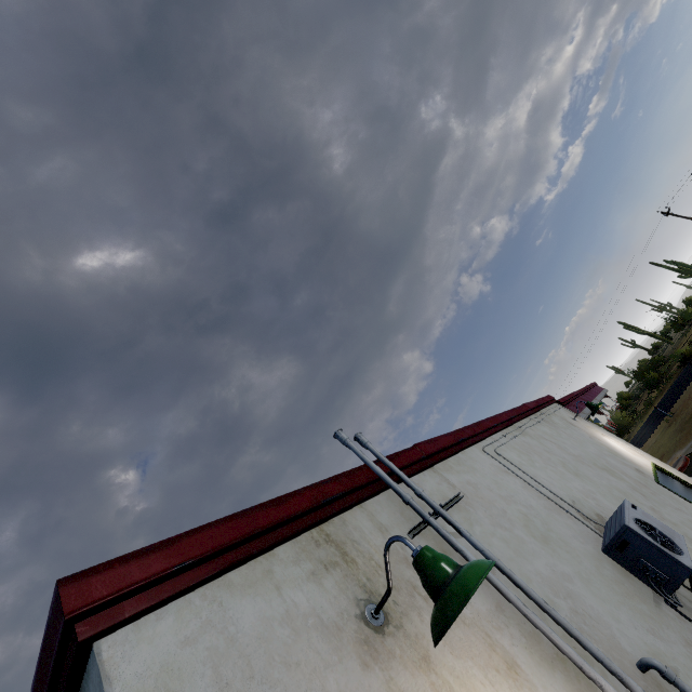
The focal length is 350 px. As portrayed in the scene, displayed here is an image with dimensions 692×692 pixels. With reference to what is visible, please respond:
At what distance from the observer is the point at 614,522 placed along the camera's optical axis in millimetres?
3623

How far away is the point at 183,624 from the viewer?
1513mm

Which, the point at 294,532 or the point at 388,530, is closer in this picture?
the point at 294,532

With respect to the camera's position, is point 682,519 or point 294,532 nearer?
point 294,532

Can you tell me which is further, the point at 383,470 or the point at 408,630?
the point at 383,470

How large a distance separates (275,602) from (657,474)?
9114 millimetres

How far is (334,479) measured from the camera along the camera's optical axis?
8.79 ft

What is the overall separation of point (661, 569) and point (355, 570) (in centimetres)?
302

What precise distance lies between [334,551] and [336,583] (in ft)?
0.66

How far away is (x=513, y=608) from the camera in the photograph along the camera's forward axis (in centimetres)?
235

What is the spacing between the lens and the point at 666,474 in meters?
7.64

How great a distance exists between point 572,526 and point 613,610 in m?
1.03

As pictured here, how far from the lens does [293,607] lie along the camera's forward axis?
5.81 ft

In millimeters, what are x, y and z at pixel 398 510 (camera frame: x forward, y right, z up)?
(2783, 422, -1326)

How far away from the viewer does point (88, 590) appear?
1412 millimetres

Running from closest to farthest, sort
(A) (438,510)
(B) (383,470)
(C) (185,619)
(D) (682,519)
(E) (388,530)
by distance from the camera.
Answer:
(C) (185,619) → (E) (388,530) → (A) (438,510) → (B) (383,470) → (D) (682,519)

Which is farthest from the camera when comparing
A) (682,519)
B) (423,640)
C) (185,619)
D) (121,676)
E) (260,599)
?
(682,519)

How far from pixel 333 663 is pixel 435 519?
1450 mm

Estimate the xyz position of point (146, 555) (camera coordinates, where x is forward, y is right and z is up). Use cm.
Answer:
(163, -94, -98)

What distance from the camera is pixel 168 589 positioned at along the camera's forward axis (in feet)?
5.12

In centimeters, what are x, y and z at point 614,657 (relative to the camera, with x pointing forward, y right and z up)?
(231, 180, -209)

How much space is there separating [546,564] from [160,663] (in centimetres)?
295

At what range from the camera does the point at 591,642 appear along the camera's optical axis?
2.35 meters
